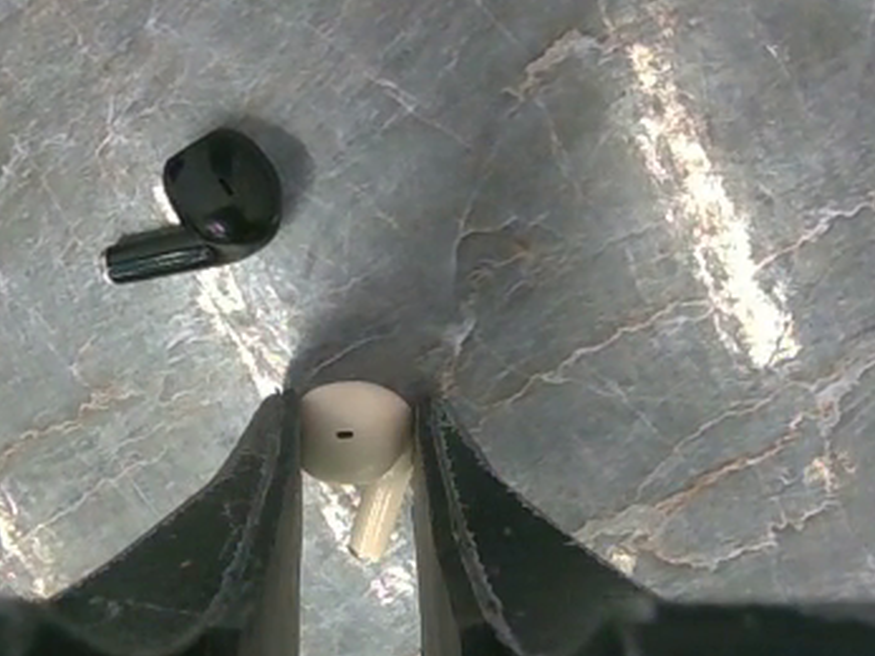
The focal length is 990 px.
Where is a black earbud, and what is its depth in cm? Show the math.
Location: (208, 203)
Edge pixels: (164, 166), (214, 266)
Size in pixels = sqrt((214 - 164)**2 + (266 - 166)**2) = 112 px
Actual size ~ 1.6 cm
Depth = focal length * actual size / size in pixels = 990 * 1.6 / 112 = 14.1 cm
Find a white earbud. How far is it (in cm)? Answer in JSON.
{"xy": [359, 435], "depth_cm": 14.5}
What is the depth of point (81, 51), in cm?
14.3
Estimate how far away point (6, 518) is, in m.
0.17
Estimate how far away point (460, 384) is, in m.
0.15
